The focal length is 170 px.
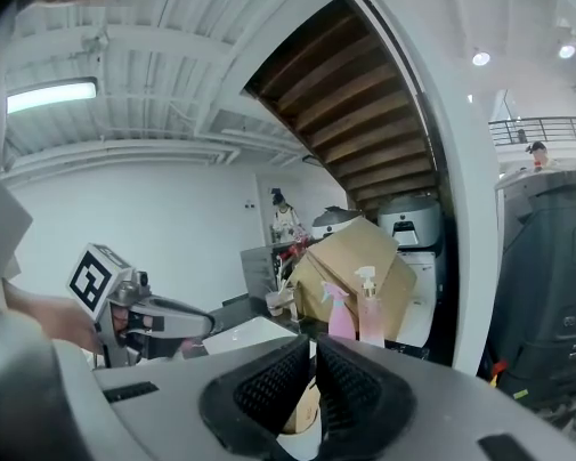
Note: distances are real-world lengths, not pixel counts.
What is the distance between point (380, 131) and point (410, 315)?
1861 mm

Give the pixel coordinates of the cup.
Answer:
(298, 442)

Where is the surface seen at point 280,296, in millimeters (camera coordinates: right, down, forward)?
(-43, 308, 779)

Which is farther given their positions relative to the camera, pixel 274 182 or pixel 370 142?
pixel 274 182

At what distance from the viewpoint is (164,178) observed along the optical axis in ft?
7.645

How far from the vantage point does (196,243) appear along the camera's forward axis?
8.207ft

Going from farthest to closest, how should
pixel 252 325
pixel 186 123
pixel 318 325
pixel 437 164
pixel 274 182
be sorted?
pixel 274 182, pixel 186 123, pixel 437 164, pixel 252 325, pixel 318 325

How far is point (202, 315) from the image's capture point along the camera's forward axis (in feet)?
0.675

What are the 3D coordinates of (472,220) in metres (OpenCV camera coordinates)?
(0.576, -0.046, 0.361)

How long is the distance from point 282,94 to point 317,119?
1.572 feet

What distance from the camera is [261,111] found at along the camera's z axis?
1.896m

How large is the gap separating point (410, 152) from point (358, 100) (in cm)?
81.7

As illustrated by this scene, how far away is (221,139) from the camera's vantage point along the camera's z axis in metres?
2.250

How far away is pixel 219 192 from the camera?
9.122ft

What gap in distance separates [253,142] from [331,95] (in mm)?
1369

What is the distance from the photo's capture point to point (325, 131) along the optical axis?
1884mm

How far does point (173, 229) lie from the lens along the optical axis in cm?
234.1

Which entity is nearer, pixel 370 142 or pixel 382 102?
pixel 382 102
